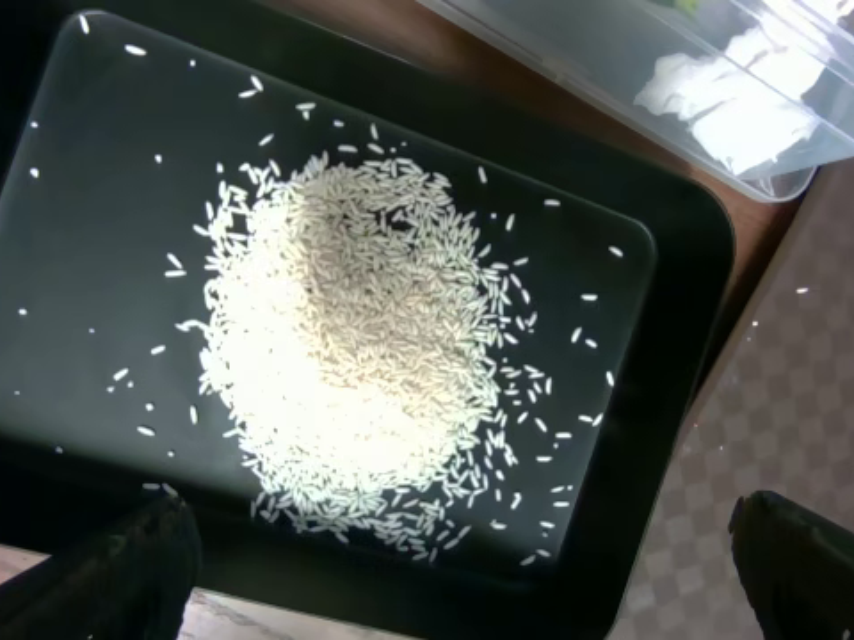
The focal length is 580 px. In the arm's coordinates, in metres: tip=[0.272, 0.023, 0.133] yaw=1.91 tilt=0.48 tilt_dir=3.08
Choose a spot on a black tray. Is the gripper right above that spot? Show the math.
Black tray: pixel (8, 495)
Going straight down, the gripper lands at: (388, 398)
Gap right in the picture ≈ -0.134 m
Gap up in the picture ≈ -0.031 m
Picture right, in the arm's axes = (cos(yaw), sin(yaw)) = (cos(1.91), sin(1.91)) = (-0.333, 0.943)
Picture up, in the arm's axes = (-sin(yaw), cos(yaw)) = (-0.943, -0.333)
Move = gap right × picture right + gap up × picture up = -0.134 × (-0.333, 0.943) + (-0.031) × (-0.943, -0.333) = (0.074, -0.116) m
Goal = tip + move = (0.272, 0.023) + (0.074, -0.116) = (0.346, -0.093) m
Length of the move = √(0.074² + (-0.116)²) = 0.138 m
Lined up (within 0.02 m)? 0.138 ≥ 0.02, so no
